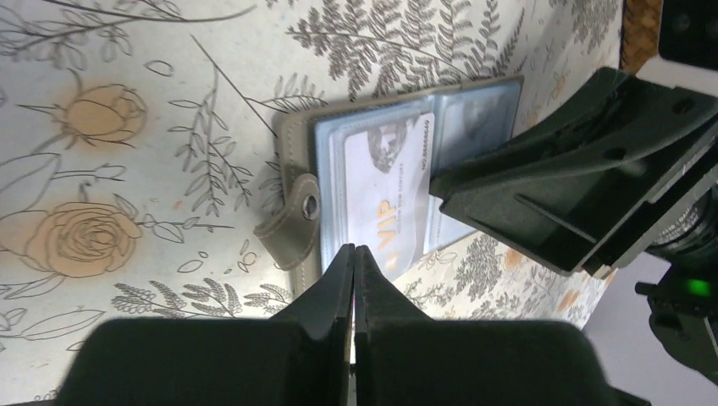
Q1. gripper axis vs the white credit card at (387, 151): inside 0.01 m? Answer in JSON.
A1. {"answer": false}

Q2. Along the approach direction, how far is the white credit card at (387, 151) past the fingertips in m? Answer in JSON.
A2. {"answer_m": 0.045}

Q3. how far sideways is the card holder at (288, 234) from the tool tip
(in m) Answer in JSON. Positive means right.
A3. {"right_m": -0.025}

